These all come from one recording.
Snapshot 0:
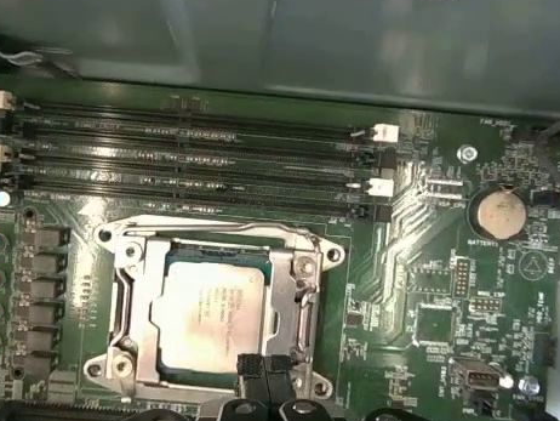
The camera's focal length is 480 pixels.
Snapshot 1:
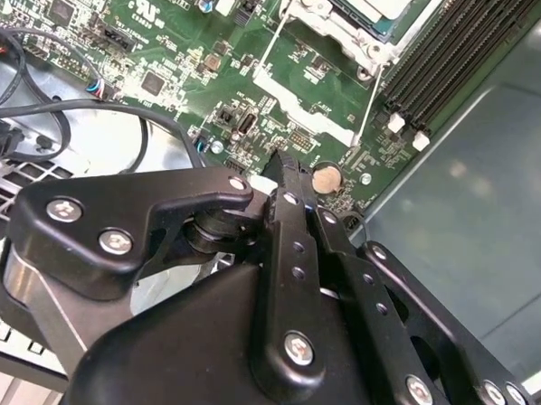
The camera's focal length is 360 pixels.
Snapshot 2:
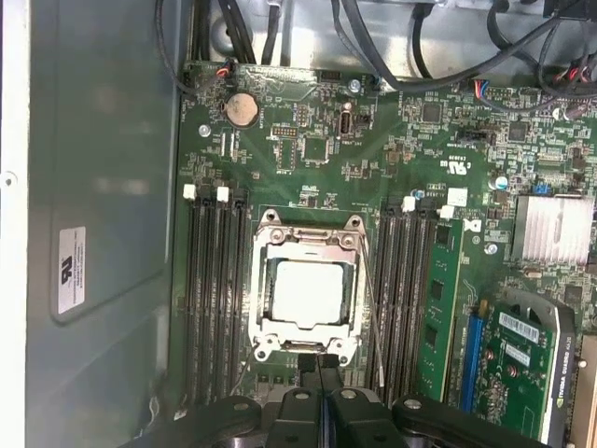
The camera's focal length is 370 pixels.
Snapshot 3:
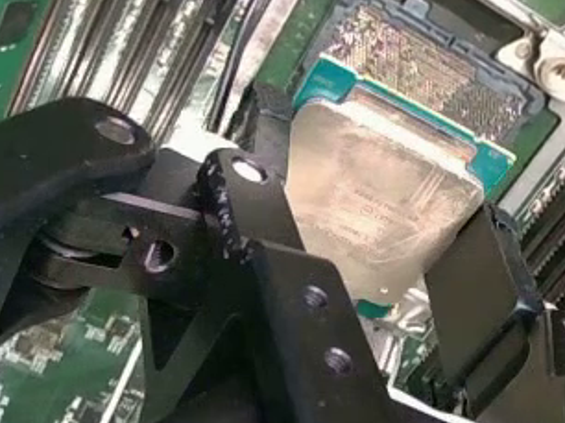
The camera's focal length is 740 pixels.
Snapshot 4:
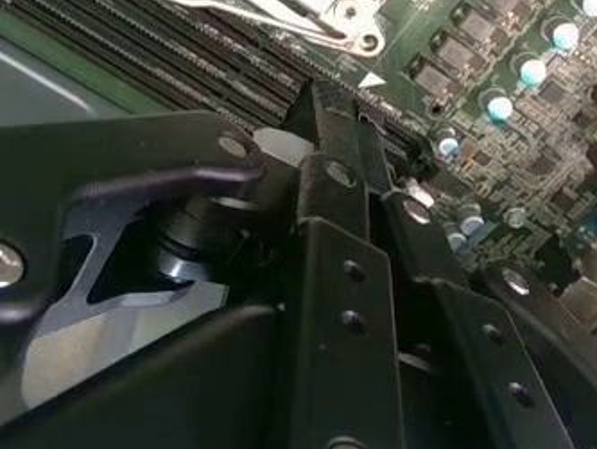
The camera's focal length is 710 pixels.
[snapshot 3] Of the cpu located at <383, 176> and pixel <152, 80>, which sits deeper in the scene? pixel <152, 80>
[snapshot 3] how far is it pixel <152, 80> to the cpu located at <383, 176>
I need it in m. 0.058m
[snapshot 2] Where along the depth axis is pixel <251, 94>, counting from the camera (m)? 0.238m
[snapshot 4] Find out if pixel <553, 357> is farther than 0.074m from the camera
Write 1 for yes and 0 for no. 1
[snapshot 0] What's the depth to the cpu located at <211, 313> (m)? 0.191m
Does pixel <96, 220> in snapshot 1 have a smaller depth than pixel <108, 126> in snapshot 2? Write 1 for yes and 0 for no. 1
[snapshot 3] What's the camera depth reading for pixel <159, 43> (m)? 0.161m
